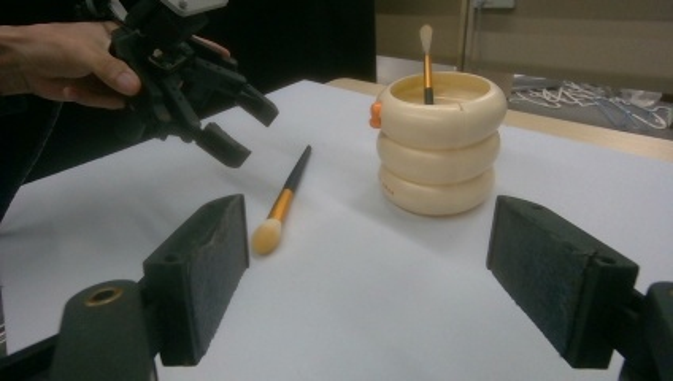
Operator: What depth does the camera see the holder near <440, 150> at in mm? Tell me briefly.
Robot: It's 257 mm away.
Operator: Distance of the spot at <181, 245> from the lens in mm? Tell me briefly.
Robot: Maybe 72 mm.
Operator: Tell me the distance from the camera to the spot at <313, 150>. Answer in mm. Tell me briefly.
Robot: Roughly 422 mm.
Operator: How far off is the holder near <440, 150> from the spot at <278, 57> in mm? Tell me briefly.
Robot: Approximately 765 mm.
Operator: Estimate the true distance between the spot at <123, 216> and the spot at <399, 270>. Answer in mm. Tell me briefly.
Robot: Roughly 279 mm.
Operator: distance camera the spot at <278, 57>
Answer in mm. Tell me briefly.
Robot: 913 mm, roughly.
